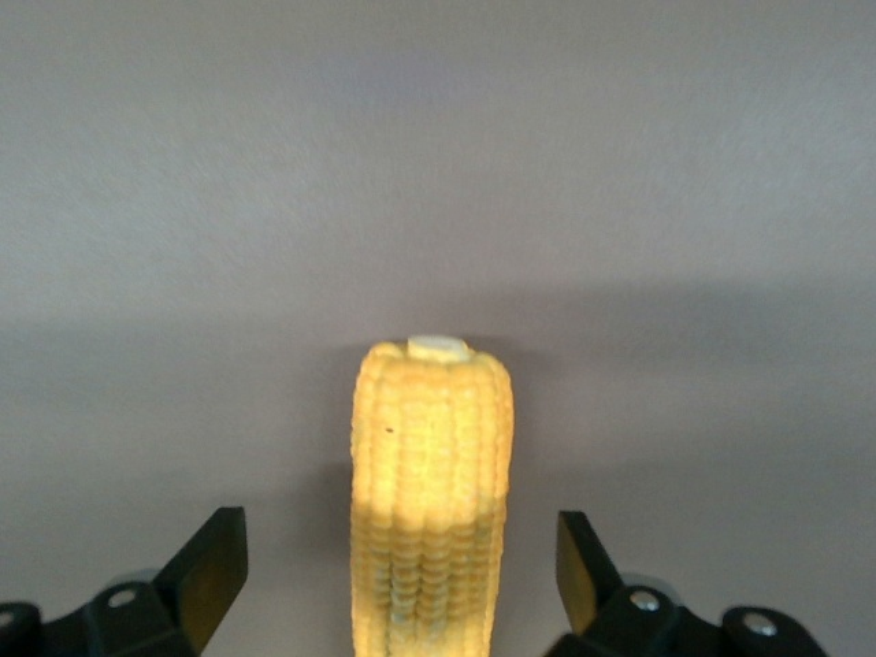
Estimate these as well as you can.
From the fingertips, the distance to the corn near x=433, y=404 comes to 0.04 m.
